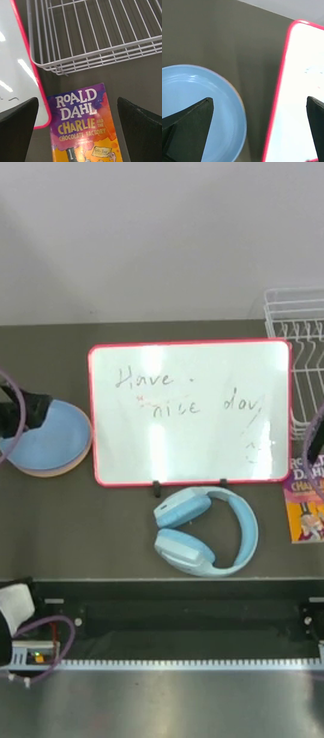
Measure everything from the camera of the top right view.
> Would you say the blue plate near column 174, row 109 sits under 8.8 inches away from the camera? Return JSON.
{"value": false}
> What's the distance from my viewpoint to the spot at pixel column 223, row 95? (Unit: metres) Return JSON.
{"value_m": 0.345}
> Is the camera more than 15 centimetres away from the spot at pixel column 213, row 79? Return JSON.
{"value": true}
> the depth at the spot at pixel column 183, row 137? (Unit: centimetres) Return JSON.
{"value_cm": 9.7}
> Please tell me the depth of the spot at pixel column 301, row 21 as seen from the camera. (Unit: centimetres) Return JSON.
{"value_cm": 25.4}
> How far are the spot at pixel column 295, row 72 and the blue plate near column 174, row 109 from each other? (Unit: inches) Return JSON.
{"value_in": 9.0}
